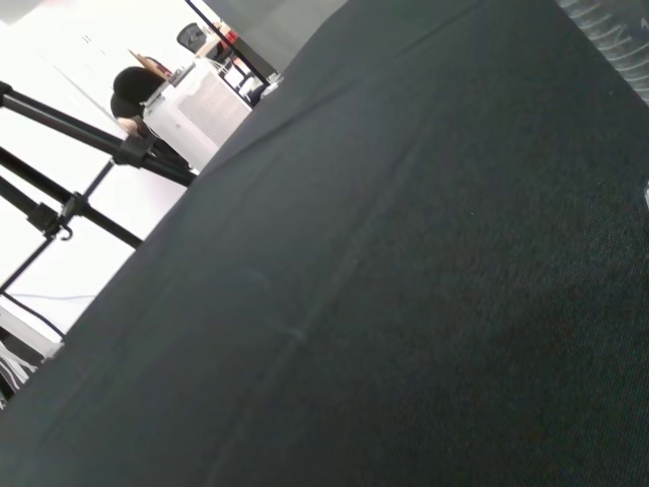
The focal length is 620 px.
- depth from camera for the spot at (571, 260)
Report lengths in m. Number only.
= 0.17
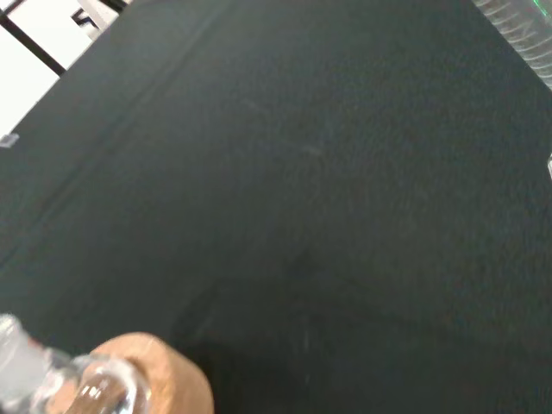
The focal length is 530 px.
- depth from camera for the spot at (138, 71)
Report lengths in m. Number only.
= 0.56
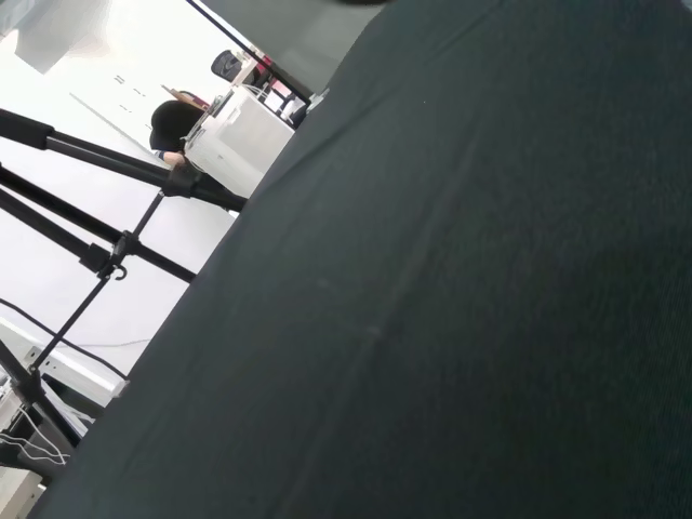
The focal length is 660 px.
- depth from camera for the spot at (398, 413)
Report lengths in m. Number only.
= 0.22
